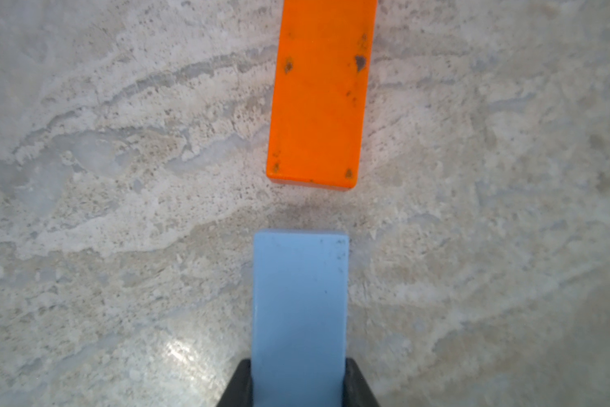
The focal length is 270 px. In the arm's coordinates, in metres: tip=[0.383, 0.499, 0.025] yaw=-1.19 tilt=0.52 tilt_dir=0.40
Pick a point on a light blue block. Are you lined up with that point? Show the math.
Light blue block: pixel (301, 295)
Spot straight below the gripper: (301, 374)
Error right in the picture ~ -0.001 m
Error up in the picture ~ 0.028 m
Picture right, in the arm's axes = (cos(yaw), sin(yaw)) = (cos(-1.19), sin(-1.19)) = (0.372, -0.928)
Picture up, in the arm's axes = (-sin(yaw), cos(yaw)) = (0.928, 0.372)
Move = error right * picture right + error up * picture up = -0.001 * (0.372, -0.928) + 0.028 * (0.928, 0.372) = (0.026, 0.011) m
New position = tip + move = (0.383, 0.499) + (0.026, 0.011) = (0.409, 0.510) m
Distance to move = sqrt(0.026**2 + 0.011**2) = 0.028 m
Lined up (within 0.02 m)? 0.028 >= 0.02, so no
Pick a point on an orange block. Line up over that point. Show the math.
Orange block: pixel (320, 91)
Spot straight below the gripper: (301, 374)
Error right in the picture ~ 0.004 m
Error up in the picture ~ 0.087 m
Picture right, in the arm's axes = (cos(yaw), sin(yaw)) = (cos(-1.19), sin(-1.19)) = (0.372, -0.928)
Picture up, in the arm's axes = (-sin(yaw), cos(yaw)) = (0.928, 0.372)
Move = error right * picture right + error up * picture up = 0.004 * (0.372, -0.928) + 0.087 * (0.928, 0.372) = (0.082, 0.029) m
New position = tip + move = (0.383, 0.499) + (0.082, 0.029) = (0.465, 0.528) m
Distance to move = sqrt(0.082**2 + 0.029**2) = 0.087 m
Lined up before moving (within 0.02 m)? 0.087 >= 0.02, so no
